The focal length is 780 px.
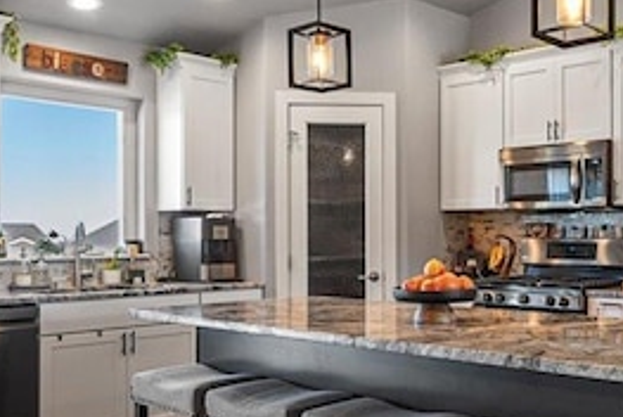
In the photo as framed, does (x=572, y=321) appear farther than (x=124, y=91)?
No

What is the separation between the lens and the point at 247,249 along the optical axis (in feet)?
18.3

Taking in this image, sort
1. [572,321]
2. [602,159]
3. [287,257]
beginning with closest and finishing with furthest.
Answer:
[572,321]
[602,159]
[287,257]

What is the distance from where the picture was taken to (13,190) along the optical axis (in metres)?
5.18

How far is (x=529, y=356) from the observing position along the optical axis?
6.44 ft

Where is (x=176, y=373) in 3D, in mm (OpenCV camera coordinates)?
(-544, 693, 3393)

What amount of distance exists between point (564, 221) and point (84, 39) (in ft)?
11.1

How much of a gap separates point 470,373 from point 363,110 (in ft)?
9.97

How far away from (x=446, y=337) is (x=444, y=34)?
367cm

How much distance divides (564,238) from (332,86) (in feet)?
8.37

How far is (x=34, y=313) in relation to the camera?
4.38 m

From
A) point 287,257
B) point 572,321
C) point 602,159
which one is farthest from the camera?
point 287,257

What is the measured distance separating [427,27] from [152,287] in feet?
8.31

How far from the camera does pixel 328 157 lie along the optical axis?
5357 mm

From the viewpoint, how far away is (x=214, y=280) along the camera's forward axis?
538cm

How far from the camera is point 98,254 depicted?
5420mm

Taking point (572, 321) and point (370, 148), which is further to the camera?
point (370, 148)

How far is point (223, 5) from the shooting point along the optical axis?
532cm

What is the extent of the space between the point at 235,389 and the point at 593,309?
229 centimetres

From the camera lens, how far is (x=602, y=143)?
14.9 feet

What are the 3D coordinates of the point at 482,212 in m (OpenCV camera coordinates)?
(1.26, 0.03, 5.58)

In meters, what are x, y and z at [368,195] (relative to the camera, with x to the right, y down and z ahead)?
(0.41, -0.09, 5.32)

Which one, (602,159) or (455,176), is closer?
(602,159)
